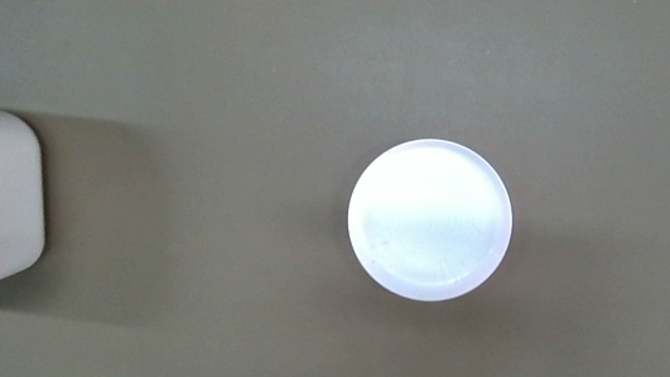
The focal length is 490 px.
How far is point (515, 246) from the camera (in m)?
0.566
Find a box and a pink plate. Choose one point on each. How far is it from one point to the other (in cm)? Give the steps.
Box: at (19, 196), depth: about 55.6 cm
Pink plate: at (430, 218), depth: about 56.5 cm
Gap in the image plane: about 47.3 cm
Depth gap = 56.5 - 55.6 = 0.9 cm
Straight-line distance = sqrt(gap in the image plane^2 + depth gap^2) = sqrt(47.3^2 + 0.9^2) = 47.3 cm
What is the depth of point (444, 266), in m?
0.573
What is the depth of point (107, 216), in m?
0.601
